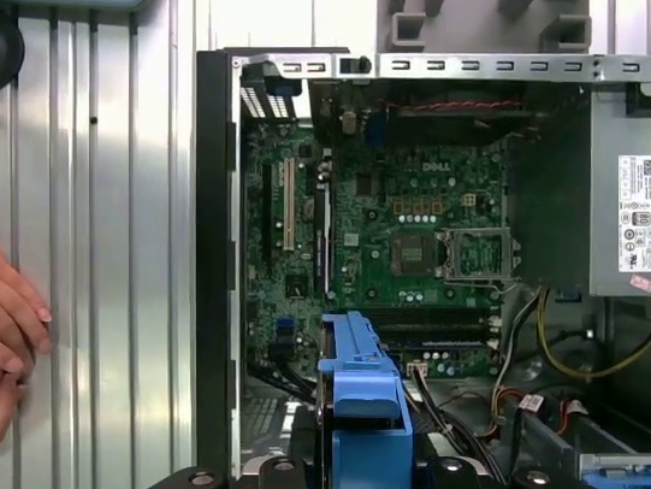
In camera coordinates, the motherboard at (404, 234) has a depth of 0.457 m.
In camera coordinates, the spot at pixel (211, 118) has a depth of 0.300 m.
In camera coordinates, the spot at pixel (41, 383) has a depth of 0.477 m.
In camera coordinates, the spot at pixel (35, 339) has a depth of 0.461 m.
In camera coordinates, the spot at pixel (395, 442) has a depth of 0.125 m.
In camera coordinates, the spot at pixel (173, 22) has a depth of 0.479 m.
